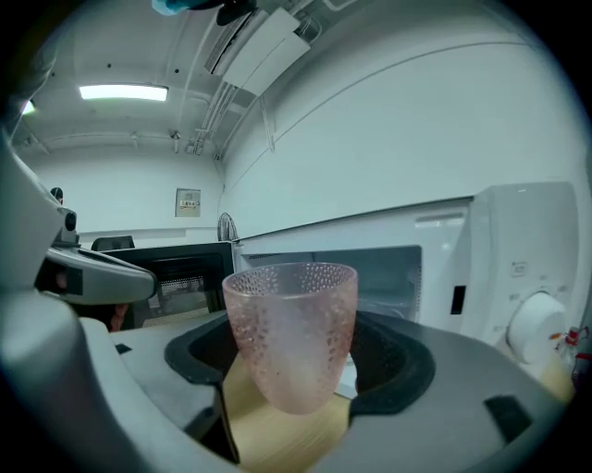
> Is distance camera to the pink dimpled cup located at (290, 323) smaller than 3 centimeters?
No
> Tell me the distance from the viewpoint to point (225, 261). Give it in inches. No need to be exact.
10
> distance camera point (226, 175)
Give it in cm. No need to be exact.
239
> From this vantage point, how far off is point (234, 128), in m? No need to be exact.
1.83
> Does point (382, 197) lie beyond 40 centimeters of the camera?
Yes
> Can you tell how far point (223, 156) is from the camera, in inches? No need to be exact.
97
